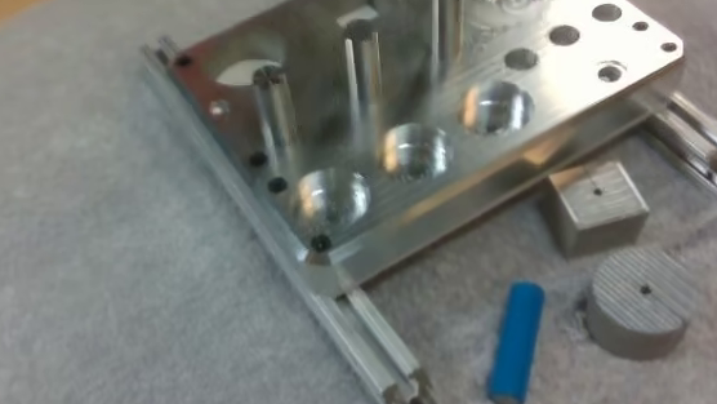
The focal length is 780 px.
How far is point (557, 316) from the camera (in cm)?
41.4
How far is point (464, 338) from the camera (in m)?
0.413
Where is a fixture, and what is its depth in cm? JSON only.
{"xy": [419, 107], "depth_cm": 43.1}
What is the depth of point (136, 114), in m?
0.535
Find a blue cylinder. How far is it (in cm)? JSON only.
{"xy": [516, 340], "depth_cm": 39.2}
